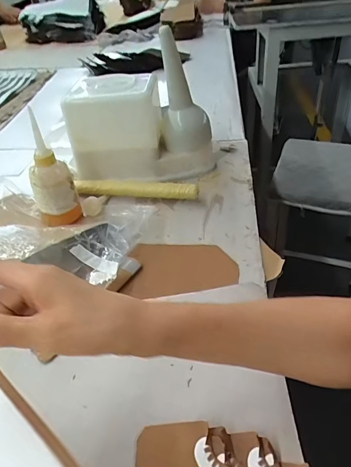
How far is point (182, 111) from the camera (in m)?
0.60
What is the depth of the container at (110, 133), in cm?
65.8
